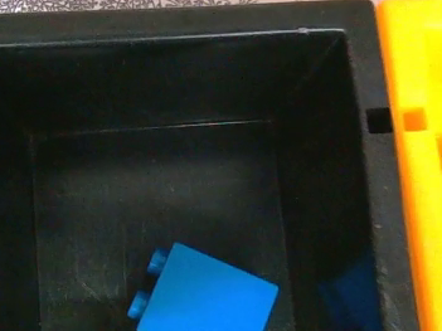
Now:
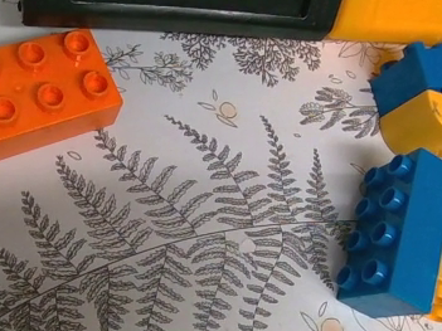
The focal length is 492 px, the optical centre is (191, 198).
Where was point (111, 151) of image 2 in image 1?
out of view
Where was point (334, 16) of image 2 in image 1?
out of view
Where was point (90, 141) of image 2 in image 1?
out of view
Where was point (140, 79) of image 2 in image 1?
out of view
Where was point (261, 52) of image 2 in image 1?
out of view
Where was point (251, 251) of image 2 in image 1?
out of view
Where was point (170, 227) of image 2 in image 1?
out of view
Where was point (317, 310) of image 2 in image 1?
out of view
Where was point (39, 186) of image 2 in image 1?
out of view
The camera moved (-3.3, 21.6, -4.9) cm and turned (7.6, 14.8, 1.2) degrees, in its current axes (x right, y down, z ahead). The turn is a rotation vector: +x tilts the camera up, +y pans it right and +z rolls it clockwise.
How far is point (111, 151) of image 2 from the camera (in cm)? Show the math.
In image 1: out of view, so can't triangulate
Depth by eye ~ 18.5 cm
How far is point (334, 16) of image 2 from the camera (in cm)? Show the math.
In image 1: out of view, so can't triangulate
Depth by eye ~ 19.4 cm
